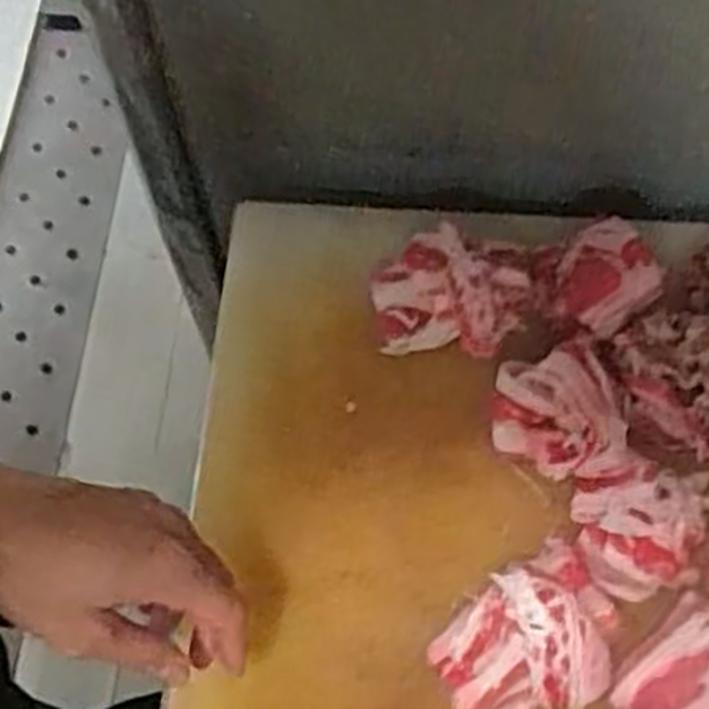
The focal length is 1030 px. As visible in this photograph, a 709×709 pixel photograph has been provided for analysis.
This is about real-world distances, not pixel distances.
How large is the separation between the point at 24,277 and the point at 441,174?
3.625 ft

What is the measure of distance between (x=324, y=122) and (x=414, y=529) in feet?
0.88

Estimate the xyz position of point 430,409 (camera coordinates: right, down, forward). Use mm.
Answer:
(47, 34, 641)

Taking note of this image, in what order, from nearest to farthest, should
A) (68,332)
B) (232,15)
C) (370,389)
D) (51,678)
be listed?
(232,15), (370,389), (51,678), (68,332)

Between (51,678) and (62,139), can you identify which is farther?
(62,139)

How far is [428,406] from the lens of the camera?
0.64 m

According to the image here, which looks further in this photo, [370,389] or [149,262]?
[149,262]

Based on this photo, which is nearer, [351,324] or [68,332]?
[351,324]

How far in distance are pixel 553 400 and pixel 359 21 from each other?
248 mm

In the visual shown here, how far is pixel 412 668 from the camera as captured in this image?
58.5 centimetres

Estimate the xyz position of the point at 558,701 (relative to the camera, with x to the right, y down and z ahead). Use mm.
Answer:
(112, 190, 561)

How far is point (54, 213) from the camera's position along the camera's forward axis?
170.2cm

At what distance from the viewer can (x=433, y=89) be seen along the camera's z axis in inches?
24.89

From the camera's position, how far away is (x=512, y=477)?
24.45 inches

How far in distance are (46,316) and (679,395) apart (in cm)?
119.7

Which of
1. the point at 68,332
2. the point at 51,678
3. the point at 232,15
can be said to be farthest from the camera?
the point at 68,332

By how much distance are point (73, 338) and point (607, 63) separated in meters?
1.14

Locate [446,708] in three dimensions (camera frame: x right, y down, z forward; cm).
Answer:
(5.1, 19.7, 57.5)

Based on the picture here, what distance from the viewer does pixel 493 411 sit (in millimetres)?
628

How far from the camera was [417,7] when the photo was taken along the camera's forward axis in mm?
571

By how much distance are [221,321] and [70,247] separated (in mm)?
1045

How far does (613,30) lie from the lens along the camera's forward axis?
0.58 metres

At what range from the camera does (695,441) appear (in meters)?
0.62
